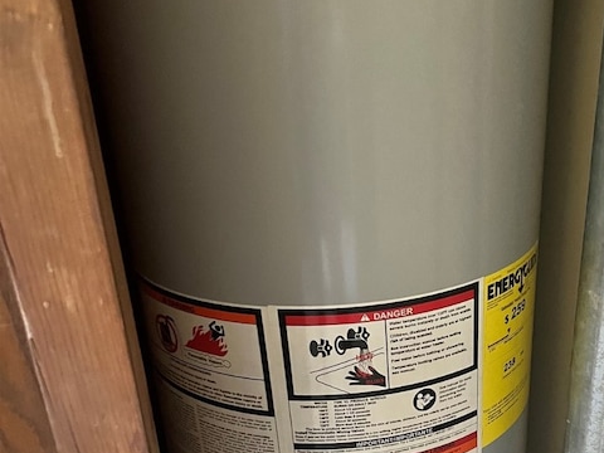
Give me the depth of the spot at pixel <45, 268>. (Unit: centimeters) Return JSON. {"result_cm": 70.6}
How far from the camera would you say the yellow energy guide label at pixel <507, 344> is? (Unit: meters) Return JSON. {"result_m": 1.074}
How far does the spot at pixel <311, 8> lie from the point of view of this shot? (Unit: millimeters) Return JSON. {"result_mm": 835}
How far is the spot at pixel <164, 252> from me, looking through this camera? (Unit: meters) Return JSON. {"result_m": 0.975}
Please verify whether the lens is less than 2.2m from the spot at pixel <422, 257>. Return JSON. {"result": true}
